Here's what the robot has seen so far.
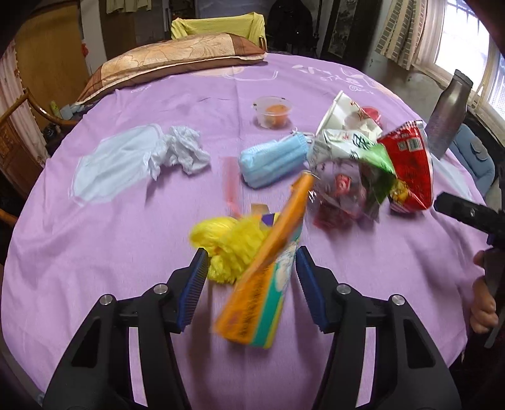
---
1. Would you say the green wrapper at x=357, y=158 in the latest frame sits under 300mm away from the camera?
Yes.
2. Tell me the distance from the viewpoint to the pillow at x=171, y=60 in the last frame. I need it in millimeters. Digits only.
390
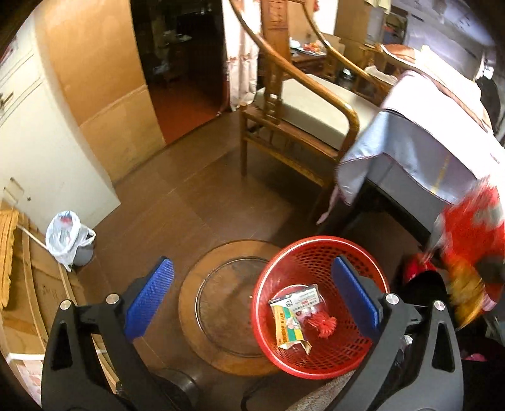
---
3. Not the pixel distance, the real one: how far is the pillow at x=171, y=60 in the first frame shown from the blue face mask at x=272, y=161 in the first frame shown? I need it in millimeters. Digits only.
478
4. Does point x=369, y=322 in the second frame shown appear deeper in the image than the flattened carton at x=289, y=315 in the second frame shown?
No.
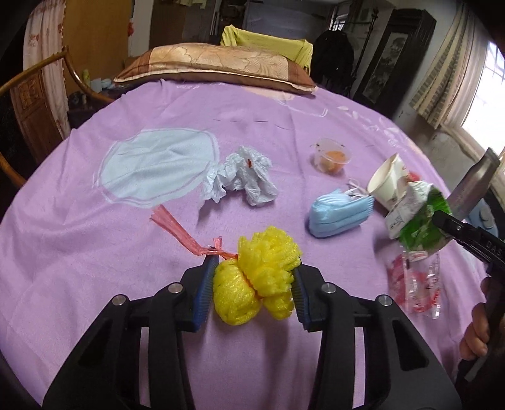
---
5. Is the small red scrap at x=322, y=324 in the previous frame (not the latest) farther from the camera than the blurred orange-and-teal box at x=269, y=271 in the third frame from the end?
Yes.
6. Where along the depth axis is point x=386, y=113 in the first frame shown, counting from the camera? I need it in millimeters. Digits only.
343
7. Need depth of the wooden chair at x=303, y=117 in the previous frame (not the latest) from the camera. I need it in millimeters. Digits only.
608
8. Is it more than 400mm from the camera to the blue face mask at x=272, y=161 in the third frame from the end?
No.
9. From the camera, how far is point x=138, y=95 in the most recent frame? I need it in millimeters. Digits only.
318
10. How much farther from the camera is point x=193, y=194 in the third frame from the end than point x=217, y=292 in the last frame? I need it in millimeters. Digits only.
87
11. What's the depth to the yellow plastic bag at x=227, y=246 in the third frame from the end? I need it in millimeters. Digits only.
120
